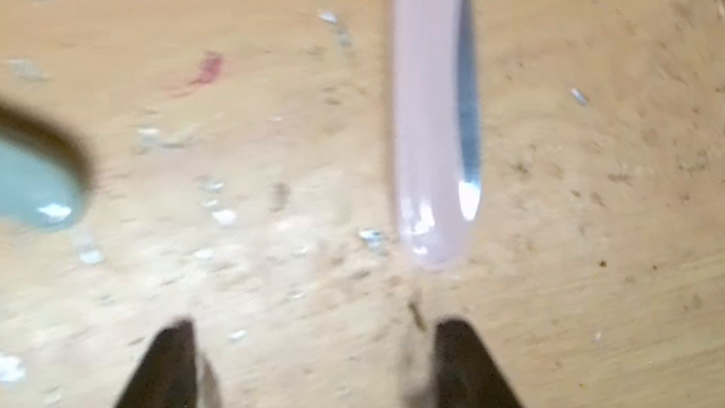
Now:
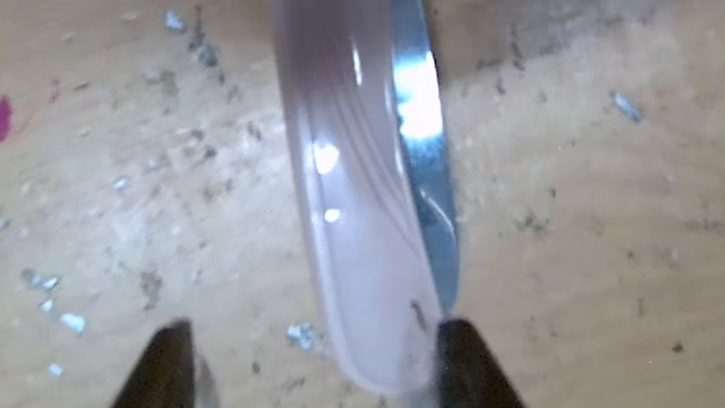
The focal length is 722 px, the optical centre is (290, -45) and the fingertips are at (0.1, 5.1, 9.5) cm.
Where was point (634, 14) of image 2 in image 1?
[583, 40]
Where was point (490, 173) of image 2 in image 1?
[499, 131]
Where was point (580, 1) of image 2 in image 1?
[555, 29]
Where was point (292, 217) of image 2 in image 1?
[379, 152]
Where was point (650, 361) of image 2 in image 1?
[586, 272]
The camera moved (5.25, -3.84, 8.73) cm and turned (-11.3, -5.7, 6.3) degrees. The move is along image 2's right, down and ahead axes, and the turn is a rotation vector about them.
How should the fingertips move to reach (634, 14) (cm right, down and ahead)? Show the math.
In image 1: (583, 40)
Lens distortion: small
Without the rotation = (583, 40) rotated by (11.3, 5.7, -6.3) degrees = (671, -140)
Disparity in y = -140 − 14 = -154 px
Pixels from centre = -140 − (-45) = -95 px
Depth = (focal length × move down − pixels from centre × move ahead) ÷ disparity = (722 × (-3.84) − (-95) × 8.73) ÷ (-154) = (-2772.48 − (-829.35)) ÷ (-154) = -1943.13 ÷ (-154) = 12.6 cm
Right of the camera = (x − centre x) × depth ÷ focal length = (634 − 290) × 12.6 ÷ 722 = 6.0 cm
Down from the camera = (y − centre y) × depth ÷ focal length = (14 − (-45)) × 12.6 ÷ 722 = 1.0 cm
From the fingertips = (right, down, depth) − fingertips = (6.0, 1.0, 12.6) − (0.1, 5.1, 9.5) = (5.9, -4.1, 3.1) cm
Between the fingers? no
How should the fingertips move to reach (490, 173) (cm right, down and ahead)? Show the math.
In image 1: (499, 131)
Lens distortion: small
Without the rotation = (499, 131) rotated by (11.3, 5.7, -6.3) degrees = (584, -39)
Disparity in y = -39 − 173 = -212 px
Pixels from centre = -39 − (-45) = 6 px
Depth = (focal length × move down − pixels from centre × move ahead) ÷ disparity = (722 × (-3.84) − 6 × 8.73) ÷ (-212) = (-2772.48 − 52.38) ÷ (-212) = -2824.86 ÷ (-212) = 13.3 cm
Right of the camera ≈ 3.7 cm
Down from the camera ≈ 3.7 cm
From the fingertips = (right, down, depth) − fingertips = (3.7, 3.7, 13.3) − (0.1, 5.1, 9.5) = (3.6, -1.4, 3.8) cm
Between the fingers? no
